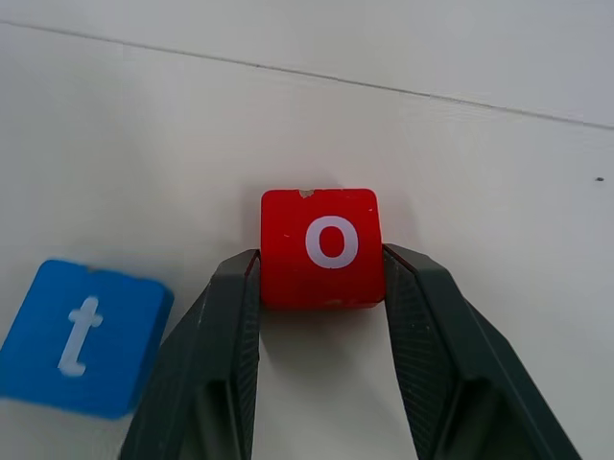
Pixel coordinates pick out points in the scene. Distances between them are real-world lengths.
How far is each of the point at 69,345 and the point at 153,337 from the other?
0.02 metres

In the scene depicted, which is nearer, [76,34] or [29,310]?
[29,310]

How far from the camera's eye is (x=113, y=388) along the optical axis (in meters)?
0.09

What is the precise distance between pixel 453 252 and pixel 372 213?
0.125 ft

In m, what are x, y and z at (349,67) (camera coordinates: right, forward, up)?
(0.019, 0.154, 0.066)

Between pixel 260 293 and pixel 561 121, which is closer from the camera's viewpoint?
pixel 260 293

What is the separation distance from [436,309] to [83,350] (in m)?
0.08

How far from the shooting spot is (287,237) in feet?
0.33

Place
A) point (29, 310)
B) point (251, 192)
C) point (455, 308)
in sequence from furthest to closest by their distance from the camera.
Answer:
point (251, 192), point (29, 310), point (455, 308)

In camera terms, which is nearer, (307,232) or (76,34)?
(307,232)

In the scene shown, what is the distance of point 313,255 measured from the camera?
97 millimetres

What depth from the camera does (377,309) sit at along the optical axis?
115 millimetres

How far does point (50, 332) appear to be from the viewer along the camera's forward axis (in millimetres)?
92

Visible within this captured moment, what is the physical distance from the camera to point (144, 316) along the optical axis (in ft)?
0.32

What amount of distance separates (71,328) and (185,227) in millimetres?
43

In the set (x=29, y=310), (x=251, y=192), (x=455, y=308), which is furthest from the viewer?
(x=251, y=192)

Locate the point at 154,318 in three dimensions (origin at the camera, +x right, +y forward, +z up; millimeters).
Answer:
(-38, 96, -23)

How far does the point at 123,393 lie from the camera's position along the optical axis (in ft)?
0.29

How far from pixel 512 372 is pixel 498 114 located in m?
0.12

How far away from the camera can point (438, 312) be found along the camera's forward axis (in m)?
0.07

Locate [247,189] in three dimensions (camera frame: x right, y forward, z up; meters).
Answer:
(-0.019, 0.129, 0.014)

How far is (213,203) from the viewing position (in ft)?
0.41

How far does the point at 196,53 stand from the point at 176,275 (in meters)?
0.10
